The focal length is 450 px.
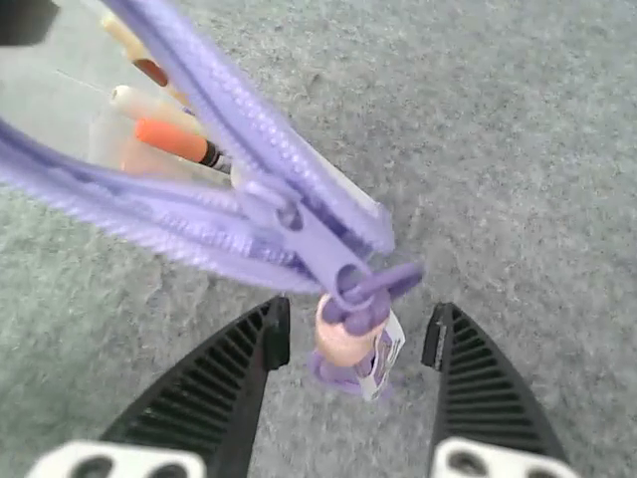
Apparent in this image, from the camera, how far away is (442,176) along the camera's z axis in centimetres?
28.6

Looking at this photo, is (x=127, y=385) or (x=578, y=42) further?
(x=578, y=42)

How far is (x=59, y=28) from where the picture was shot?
325 mm

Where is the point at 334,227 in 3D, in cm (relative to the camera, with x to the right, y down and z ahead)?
(0.2, -0.3, 12.3)

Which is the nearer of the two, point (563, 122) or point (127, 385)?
point (127, 385)

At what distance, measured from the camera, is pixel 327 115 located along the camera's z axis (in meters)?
0.302

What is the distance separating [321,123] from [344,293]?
0.201 metres

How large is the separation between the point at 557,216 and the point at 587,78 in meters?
0.111

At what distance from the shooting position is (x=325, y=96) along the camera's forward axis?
30.7cm

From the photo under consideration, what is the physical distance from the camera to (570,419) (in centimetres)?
23.6

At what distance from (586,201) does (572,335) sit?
85 millimetres

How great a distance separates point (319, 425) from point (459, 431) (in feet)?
0.556

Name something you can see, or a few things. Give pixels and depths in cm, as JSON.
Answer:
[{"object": "zip", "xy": [250, 130], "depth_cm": 10.9}]

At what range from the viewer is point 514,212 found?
27.7 cm

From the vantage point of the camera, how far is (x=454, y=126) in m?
0.298

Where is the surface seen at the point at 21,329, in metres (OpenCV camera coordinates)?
(-0.173, 0.050, 0.253)

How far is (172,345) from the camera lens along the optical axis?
0.250 meters

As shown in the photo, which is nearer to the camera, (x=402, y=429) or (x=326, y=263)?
(x=326, y=263)
